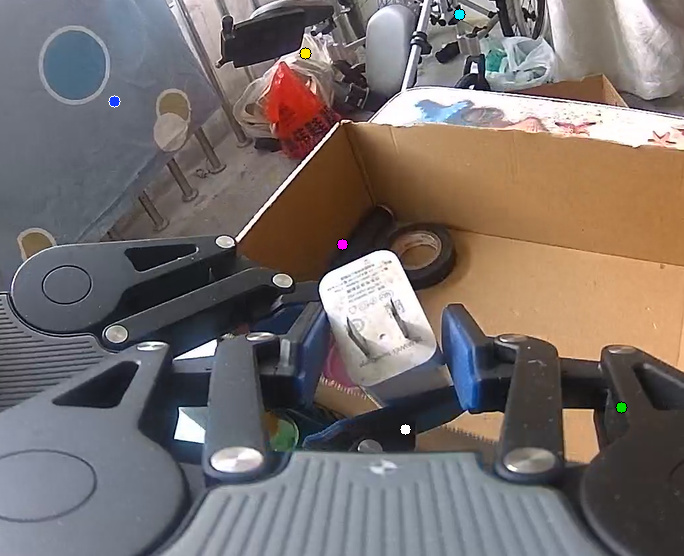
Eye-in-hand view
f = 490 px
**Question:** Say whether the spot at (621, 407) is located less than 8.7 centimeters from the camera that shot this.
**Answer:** yes

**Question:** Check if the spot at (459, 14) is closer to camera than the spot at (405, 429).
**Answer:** no

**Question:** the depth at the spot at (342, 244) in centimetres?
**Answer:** 46.7 centimeters

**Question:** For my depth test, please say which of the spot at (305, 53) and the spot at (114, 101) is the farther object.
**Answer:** the spot at (305, 53)

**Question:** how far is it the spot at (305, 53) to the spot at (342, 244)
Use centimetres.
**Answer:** 127.1 centimeters

